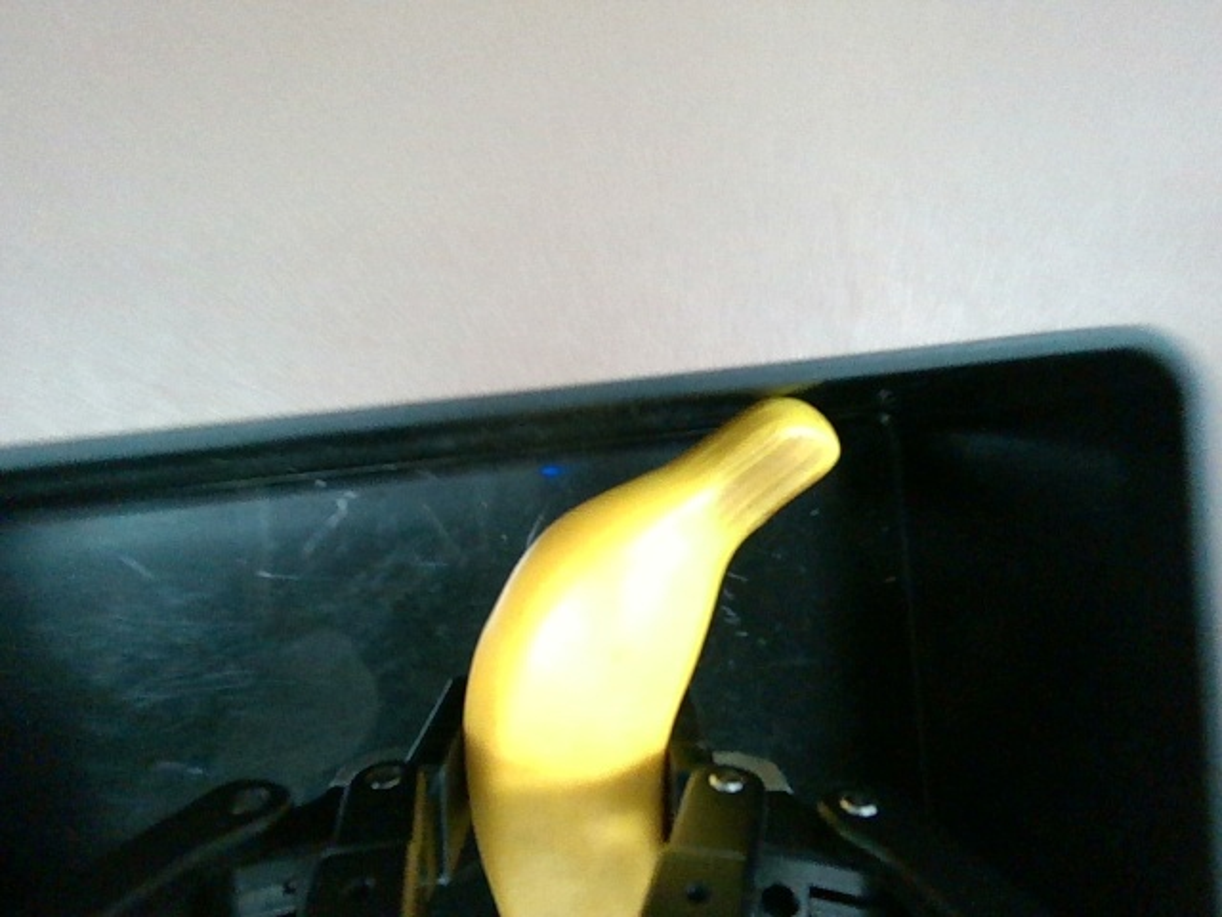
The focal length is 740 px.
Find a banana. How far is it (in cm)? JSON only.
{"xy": [613, 652], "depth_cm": 12.5}
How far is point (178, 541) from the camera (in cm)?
20.9
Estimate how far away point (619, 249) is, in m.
0.214
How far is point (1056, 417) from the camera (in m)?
0.172
